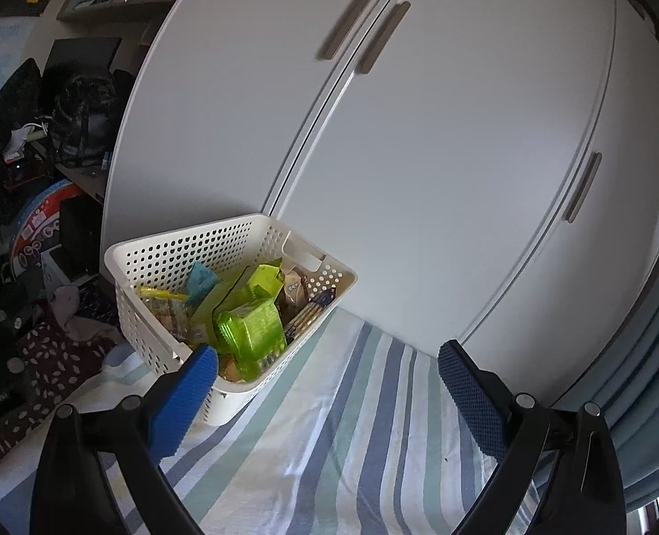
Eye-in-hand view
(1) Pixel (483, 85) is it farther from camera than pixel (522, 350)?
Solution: No.
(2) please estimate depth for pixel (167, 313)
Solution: 23.8 cm.
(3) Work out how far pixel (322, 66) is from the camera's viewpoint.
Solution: 35.1 cm.
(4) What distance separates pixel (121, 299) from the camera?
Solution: 20.6 cm.
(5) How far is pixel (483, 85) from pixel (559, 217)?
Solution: 26.5 cm.
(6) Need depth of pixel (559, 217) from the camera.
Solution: 36.2 cm.
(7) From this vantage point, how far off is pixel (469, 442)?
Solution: 34.1 cm.
